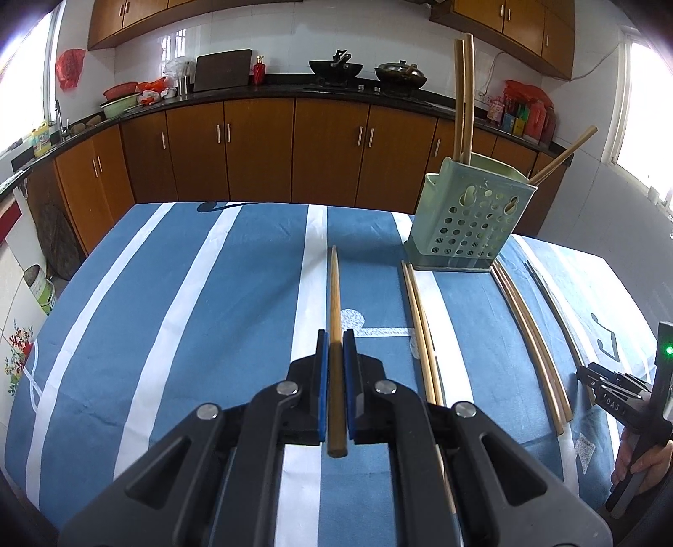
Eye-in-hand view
Between the spot at pixel (249, 415) and the spot at pixel (276, 296), the nearer to the camera turns out to be the spot at pixel (249, 415).
The spot at pixel (384, 406) has a depth from the camera of sixty-seven millimetres.
The range from the camera to the spot at pixel (187, 305) is two hundred twenty-seven millimetres.
The spot at pixel (418, 300) has a depth from the camera of two hundred sixty-one millimetres.
From where the picture was taken, the spot at pixel (403, 78) is about one thousand one hundred fifteen millimetres away.
In camera coordinates, the spot at pixel (361, 273) has a depth of two hundred ninety-two millimetres.
